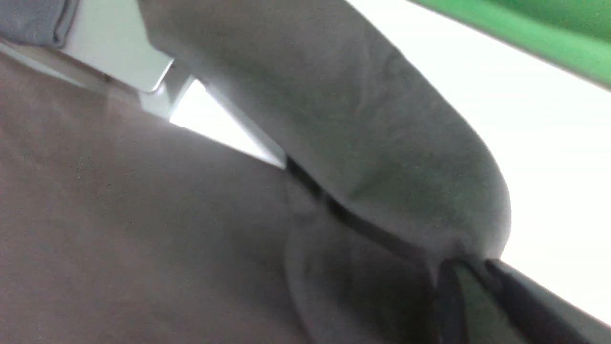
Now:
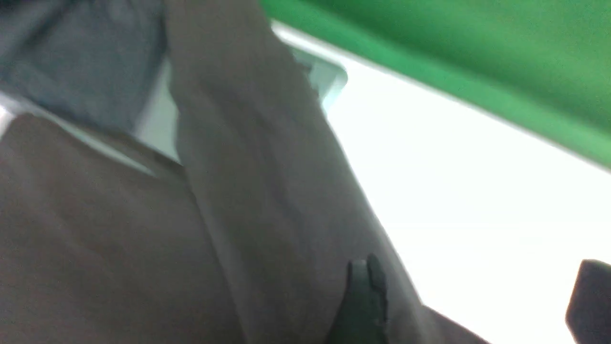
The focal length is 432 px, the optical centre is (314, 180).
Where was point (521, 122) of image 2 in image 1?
[445, 13]
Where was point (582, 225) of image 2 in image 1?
[499, 117]
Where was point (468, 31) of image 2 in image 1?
out of view
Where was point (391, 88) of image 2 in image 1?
out of view
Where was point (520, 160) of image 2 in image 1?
[442, 55]
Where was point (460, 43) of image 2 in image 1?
out of view
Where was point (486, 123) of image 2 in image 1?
[410, 19]
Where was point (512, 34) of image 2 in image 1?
out of view
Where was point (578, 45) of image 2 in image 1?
out of view
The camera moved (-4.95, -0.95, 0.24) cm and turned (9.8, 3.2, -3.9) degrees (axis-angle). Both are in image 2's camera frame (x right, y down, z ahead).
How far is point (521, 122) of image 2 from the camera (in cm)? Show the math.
In image 1: (445, 13)
Lens distortion: small
Corrected for the turn = (445, 13) rotated by (-9.8, -3.2, 3.9) degrees = (421, 103)
Disparity in x = 421 − 521 = -100 px
Pixels from centre = 421 − 314 = 107 px
Depth = (focal length × move right − pixels from centre × move ahead) ÷ disparity = (432 × (-4.95) − 107 × 0.24) ÷ (-100) = (-2138.4 − 25.68) ÷ (-100) = -2164.08 ÷ (-100) = 21.6 cm
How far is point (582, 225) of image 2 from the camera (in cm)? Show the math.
In image 1: (499, 117)
Lens distortion: small
Corrected for the turn = (499, 117) rotated by (-9.8, -3.2, 3.9) degrees = (471, 203)
Disparity in x = 471 − 582 = -111 px
Pixels from centre = 471 − 314 = 157 px
Depth = (focal length × move right − pixels from centre × move ahead) ÷ disparity = (432 × (-4.95) − 157 × 0.24) ÷ (-111) = (-2138.4 − 37.68) ÷ (-111) = -2176.08 ÷ (-111) = 19.6 cm
